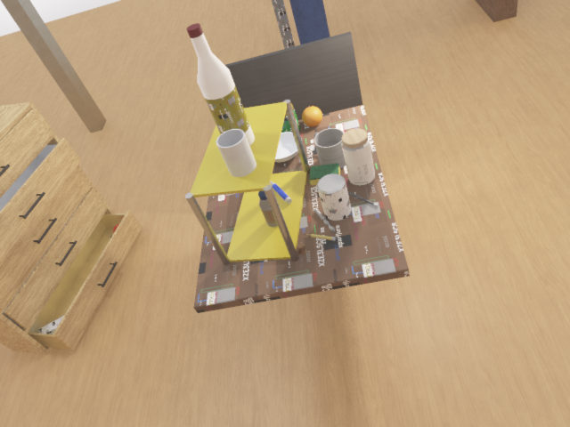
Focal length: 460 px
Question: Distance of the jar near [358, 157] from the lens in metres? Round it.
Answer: 1.2 metres

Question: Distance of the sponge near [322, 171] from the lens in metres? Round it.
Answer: 1.3 metres

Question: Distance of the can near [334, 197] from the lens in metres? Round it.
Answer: 1.2 metres

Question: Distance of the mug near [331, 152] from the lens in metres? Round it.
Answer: 1.3 metres

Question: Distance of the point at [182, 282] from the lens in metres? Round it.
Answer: 2.0 metres

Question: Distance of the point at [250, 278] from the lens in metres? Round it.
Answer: 1.2 metres

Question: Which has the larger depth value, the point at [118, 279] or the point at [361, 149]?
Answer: the point at [118, 279]

